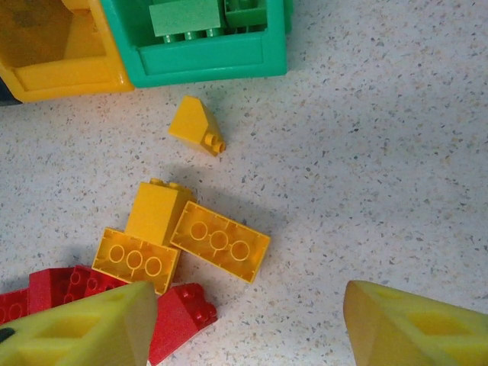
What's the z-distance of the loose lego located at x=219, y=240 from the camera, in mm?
200

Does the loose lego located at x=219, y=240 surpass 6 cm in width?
nope

